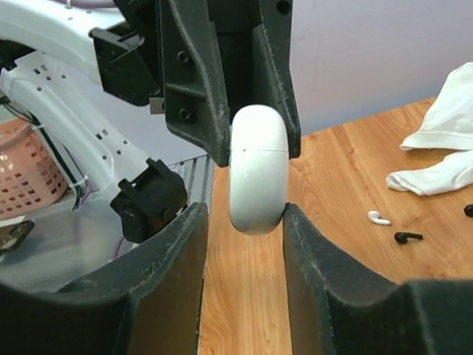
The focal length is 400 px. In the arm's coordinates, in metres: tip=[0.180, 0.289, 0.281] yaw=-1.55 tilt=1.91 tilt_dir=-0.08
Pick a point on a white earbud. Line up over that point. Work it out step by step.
White earbud: at (378, 218)
Where the gripper would land: (244, 212)
Error right in the image: about 0.097 m
Error up in the image: about 0.293 m
Image right, in the arm's axes = (cos(yaw), sin(yaw)) = (cos(-1.55), sin(-1.55)) = (0.021, -1.000)
Image up, in the arm's axes = (-sin(yaw), cos(yaw)) = (1.000, 0.021)
Move = error right * image right + error up * image up = 0.097 * (0.021, -1.000) + 0.293 * (1.000, 0.021) = (0.295, -0.091) m
Goal = tip + move = (0.180, 0.289) + (0.295, -0.091) = (0.475, 0.198) m
Distance to move = sqrt(0.295^2 + (-0.091)^2) = 0.309 m
Already lined up (within 0.02 m)? 0.309 >= 0.02, so no
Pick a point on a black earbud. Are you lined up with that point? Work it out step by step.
Black earbud: at (407, 237)
Where the gripper would land: (244, 212)
Error right in the image: about 0.120 m
Error up in the image: about 0.247 m (measured parallel to the ground, though from here the point appears below the landing spot)
Image right, in the arm's axes = (cos(yaw), sin(yaw)) = (cos(-1.55), sin(-1.55)) = (0.021, -1.000)
Image up, in the arm's axes = (-sin(yaw), cos(yaw)) = (1.000, 0.021)
Move = error right * image right + error up * image up = 0.120 * (0.021, -1.000) + 0.247 * (1.000, 0.021) = (0.250, -0.115) m
Goal = tip + move = (0.180, 0.289) + (0.250, -0.115) = (0.430, 0.174) m
Distance to move = sqrt(0.250^2 + (-0.115)^2) = 0.275 m
Lined up (within 0.02 m)? 0.275 >= 0.02, so no
